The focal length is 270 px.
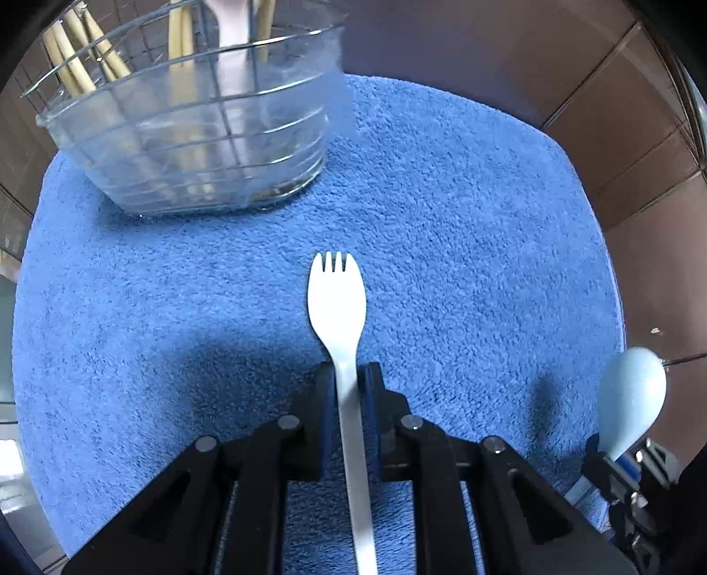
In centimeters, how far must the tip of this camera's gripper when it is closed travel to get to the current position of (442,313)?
5.7

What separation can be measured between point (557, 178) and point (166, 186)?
0.33 meters

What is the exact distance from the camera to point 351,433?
11.3 cm

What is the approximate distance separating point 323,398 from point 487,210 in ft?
0.53

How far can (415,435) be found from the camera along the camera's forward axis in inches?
2.84

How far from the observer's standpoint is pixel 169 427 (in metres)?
0.10

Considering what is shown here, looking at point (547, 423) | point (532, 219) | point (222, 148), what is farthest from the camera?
point (532, 219)

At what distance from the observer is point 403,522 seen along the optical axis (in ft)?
0.35

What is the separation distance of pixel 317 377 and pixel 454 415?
3.11 inches

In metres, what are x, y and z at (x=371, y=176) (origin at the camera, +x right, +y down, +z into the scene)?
(0.013, -0.074, 0.154)

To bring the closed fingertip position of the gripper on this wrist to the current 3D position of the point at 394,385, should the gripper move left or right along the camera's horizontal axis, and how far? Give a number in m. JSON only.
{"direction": "right", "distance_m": 0.022}

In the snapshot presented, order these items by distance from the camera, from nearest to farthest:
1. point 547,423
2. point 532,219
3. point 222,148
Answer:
point 222,148, point 547,423, point 532,219

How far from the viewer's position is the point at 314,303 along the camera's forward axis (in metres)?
0.13

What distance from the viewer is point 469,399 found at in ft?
0.43

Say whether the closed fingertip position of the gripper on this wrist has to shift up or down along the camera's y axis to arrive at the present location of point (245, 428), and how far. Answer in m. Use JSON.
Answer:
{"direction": "down", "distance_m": 0.026}

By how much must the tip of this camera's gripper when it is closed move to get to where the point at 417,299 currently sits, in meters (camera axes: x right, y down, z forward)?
(0.036, -0.034, 0.009)

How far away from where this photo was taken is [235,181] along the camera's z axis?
10.9cm

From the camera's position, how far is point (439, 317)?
13.9 cm

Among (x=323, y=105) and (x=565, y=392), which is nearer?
(x=323, y=105)

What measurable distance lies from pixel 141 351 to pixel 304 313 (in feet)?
0.30

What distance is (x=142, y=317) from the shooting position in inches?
4.40

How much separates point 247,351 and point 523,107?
0.37 meters

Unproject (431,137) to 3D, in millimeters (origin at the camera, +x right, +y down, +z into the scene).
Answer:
(62, -121, 173)

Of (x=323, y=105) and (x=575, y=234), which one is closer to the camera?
(x=323, y=105)

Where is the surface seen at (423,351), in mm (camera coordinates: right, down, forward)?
(38, 28, 133)

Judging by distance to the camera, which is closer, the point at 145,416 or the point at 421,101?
the point at 145,416

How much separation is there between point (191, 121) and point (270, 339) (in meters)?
0.10
